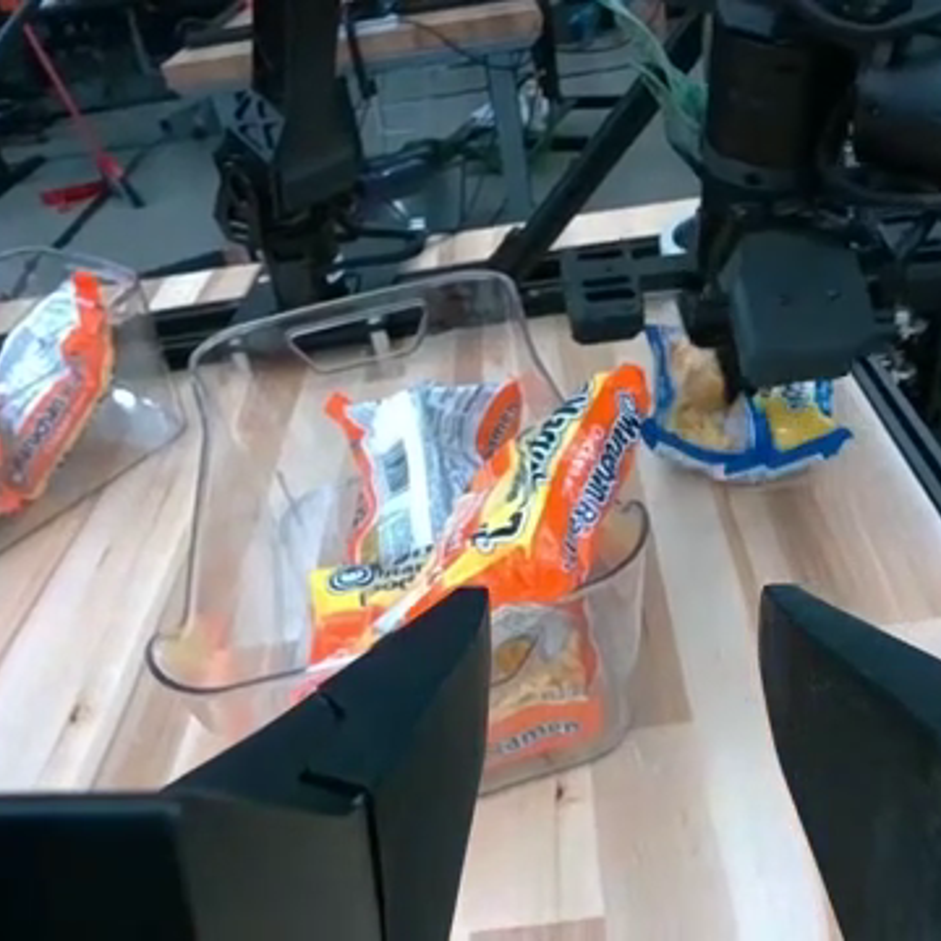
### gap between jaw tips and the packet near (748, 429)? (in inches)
About 13.6 inches.

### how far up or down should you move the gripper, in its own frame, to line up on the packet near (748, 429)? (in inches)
Down: 2.8 inches.

